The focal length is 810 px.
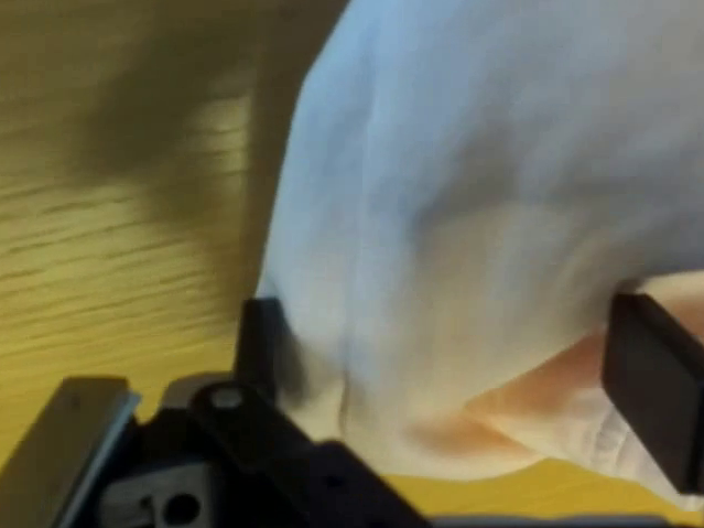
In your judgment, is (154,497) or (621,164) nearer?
(154,497)

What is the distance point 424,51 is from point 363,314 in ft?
0.167

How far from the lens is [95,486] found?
100mm

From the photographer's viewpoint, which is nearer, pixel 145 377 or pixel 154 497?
pixel 154 497

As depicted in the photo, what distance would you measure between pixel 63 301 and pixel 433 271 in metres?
0.073

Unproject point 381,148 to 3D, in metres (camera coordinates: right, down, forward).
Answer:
(0.005, -0.021, 0.144)

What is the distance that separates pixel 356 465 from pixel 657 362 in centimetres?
6.5

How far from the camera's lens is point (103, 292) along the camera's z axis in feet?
0.524

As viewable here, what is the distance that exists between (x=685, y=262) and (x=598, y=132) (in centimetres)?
3.6

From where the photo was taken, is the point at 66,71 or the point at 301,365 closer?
the point at 66,71

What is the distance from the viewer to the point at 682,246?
166 mm

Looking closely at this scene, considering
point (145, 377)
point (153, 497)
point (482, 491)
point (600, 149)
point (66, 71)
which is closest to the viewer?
point (153, 497)

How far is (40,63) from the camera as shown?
13.0cm

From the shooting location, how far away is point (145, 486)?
4.18 inches

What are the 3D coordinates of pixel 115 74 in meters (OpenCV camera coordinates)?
(-0.040, -0.032, 0.134)

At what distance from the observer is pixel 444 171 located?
0.148 meters

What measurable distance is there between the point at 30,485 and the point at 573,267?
0.361 ft

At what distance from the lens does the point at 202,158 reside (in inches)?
5.81

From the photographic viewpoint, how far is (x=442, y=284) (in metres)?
0.158

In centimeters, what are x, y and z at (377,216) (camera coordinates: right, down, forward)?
(0.5, -0.9, 15.0)

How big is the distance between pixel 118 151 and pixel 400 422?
7.9 centimetres

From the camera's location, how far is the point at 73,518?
93 millimetres

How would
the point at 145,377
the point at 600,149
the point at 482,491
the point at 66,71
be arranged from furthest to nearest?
1. the point at 482,491
2. the point at 145,377
3. the point at 600,149
4. the point at 66,71
